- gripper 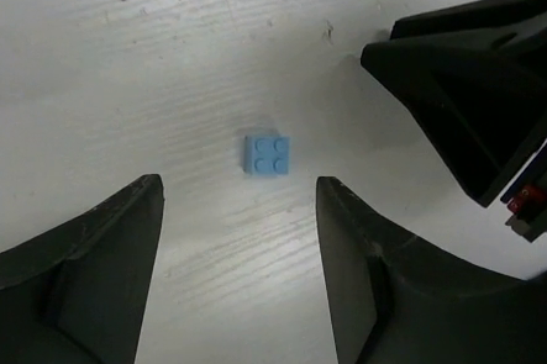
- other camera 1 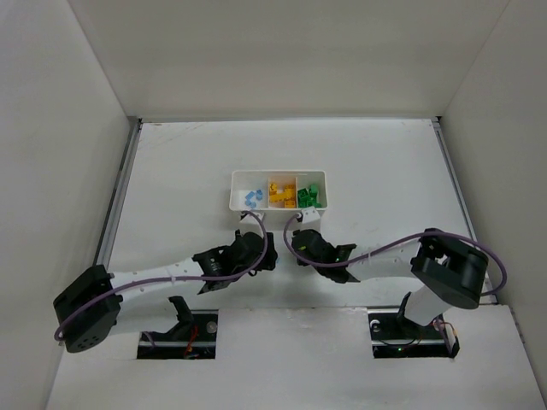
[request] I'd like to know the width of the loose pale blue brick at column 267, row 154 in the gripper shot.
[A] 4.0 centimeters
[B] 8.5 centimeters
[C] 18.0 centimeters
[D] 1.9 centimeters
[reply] [D] 1.9 centimeters
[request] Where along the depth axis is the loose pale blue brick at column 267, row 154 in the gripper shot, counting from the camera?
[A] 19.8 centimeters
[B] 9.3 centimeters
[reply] [A] 19.8 centimeters
